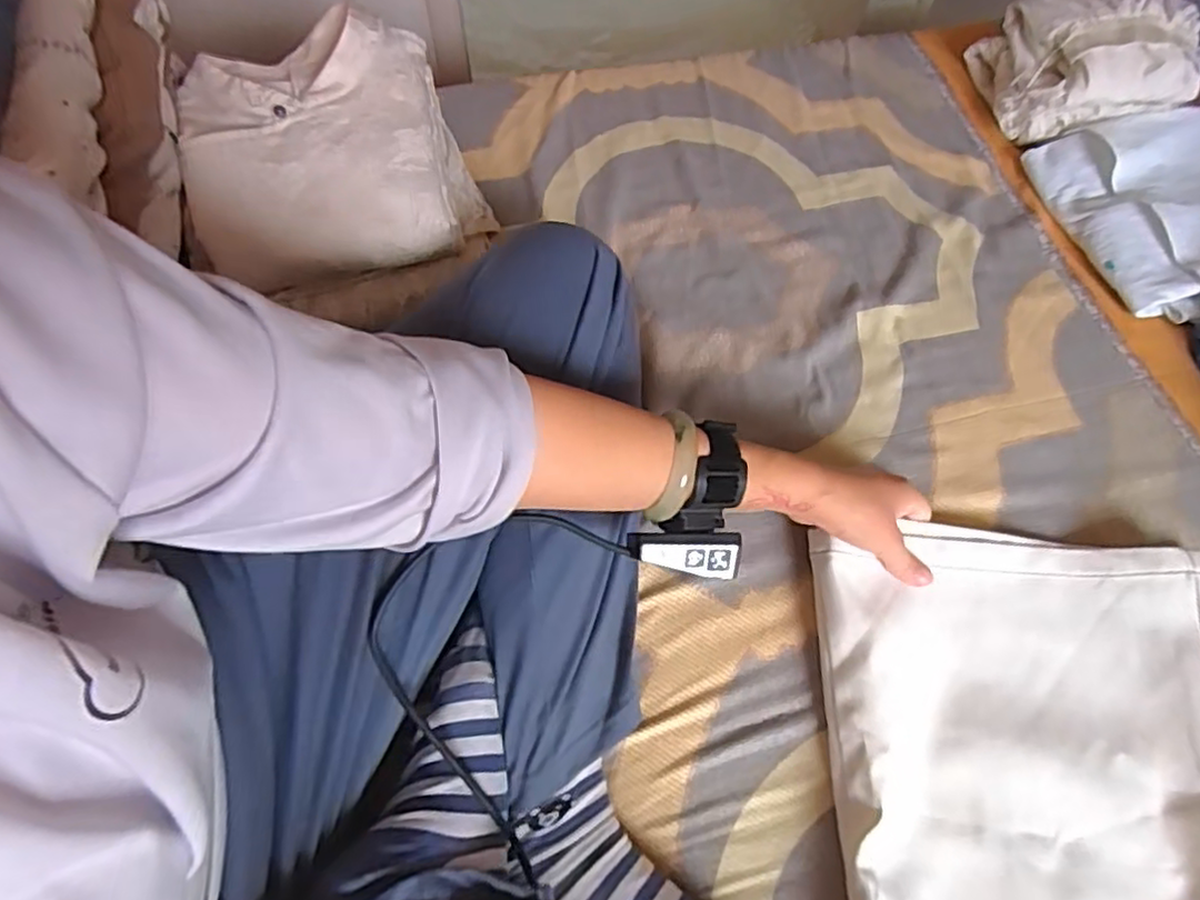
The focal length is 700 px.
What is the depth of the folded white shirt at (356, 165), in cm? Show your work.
Opposite edges: (188, 235), (454, 136)
Physical size ≈ 24.4 cm
Apparent size = √((454 - 188)² + (235 - 136)²) = 284 px
Distance from the camera = focal length · physical size / apparent size = 700 · 24.4 / 284 = 60.1 cm
